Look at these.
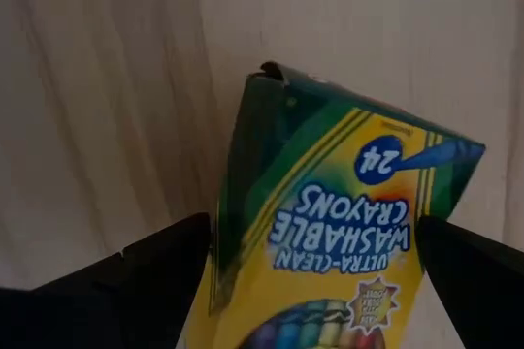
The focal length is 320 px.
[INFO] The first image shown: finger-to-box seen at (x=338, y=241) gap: 2.1 centimetres
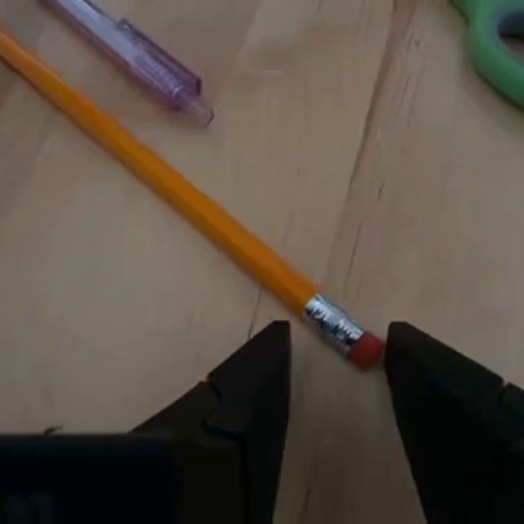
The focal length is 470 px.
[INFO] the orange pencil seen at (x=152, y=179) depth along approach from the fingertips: 2.5 centimetres
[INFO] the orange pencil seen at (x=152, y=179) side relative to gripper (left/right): left
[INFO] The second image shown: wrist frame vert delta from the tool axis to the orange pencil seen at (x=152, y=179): up: 3.5 centimetres
